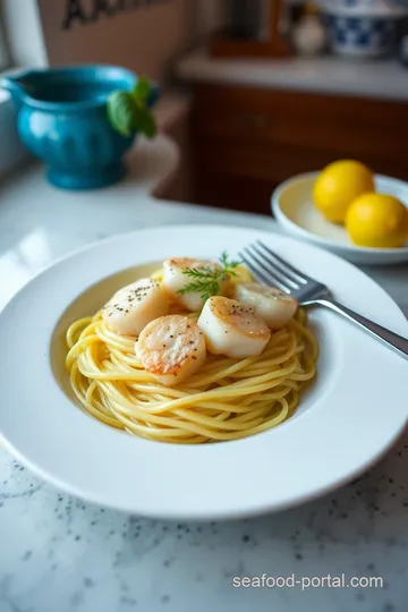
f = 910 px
Comparing the lemon at [341, 188] with the pasta, the nearer to the camera is the pasta.
The width across the seared scallop at [232, 329] works out to 0.04 m.
In actual size, the bigger of the green herb garnish at [209, 278] and the pasta is the pasta.
The estimated depth of the green herb garnish at [209, 278] from the camera is 0.60 m.
